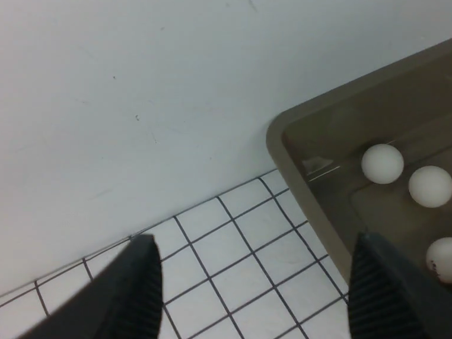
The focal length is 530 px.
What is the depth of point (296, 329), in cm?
47.2
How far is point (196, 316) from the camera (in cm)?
48.3
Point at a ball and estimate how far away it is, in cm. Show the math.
Location: (432, 186)
Endpoints: (431, 165), (431, 207)
Span in the image = 207 - 165 = 42 px
Actual span ≈ 4.0 cm
Distance = focal length × actual span / span in the image = 530 × 4.0 / 42 = 50.5 cm
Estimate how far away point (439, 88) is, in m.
0.55
